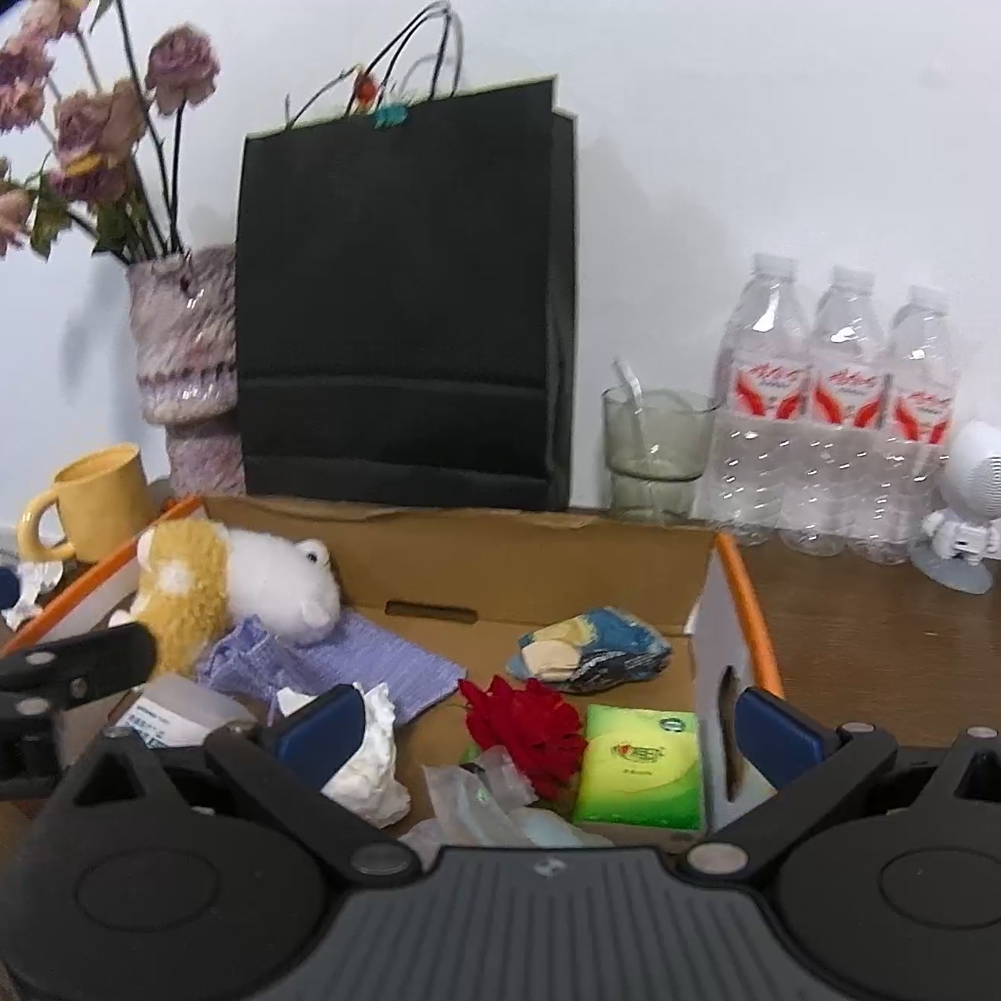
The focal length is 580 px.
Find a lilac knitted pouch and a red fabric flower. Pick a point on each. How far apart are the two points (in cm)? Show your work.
Lilac knitted pouch: at (249, 661), depth: about 20.3 cm
Red fabric flower: at (535, 724), depth: about 20.9 cm
Gap in the image plane: about 11.6 cm
Depth gap = 20.9 - 20.3 = 0.6 cm
Straight-line distance = sqrt(gap in the image plane^2 + depth gap^2) = sqrt(11.6^2 + 0.6^2) = 11.6 cm
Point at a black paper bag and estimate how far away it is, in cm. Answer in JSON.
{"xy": [406, 262], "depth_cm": 33.1}
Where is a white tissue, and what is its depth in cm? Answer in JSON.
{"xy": [364, 787], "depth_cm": 19.9}
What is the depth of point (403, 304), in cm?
34.4
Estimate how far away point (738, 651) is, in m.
0.233
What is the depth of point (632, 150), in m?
0.359
